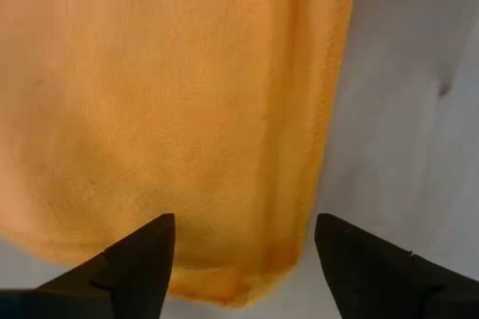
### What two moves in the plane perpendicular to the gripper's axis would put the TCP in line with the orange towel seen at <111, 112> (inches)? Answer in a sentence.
To center the orange towel seen at <111, 112> on the tool axis, the gripper moves 2.1 in left and 1.4 in up.

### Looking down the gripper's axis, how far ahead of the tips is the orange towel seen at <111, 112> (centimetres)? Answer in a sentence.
Along where the gripper points, the separation between its tips and the orange towel seen at <111, 112> is 2.9 cm.

